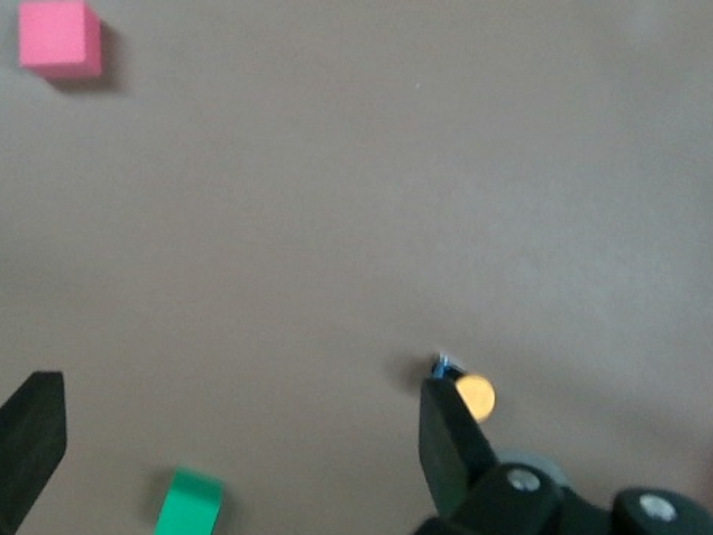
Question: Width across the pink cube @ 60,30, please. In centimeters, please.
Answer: 7 cm

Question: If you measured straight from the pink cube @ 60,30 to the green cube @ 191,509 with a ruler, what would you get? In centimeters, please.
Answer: 45 cm

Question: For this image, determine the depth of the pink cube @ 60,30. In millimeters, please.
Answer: 549 mm

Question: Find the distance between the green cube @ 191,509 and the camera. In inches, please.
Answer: 21 in

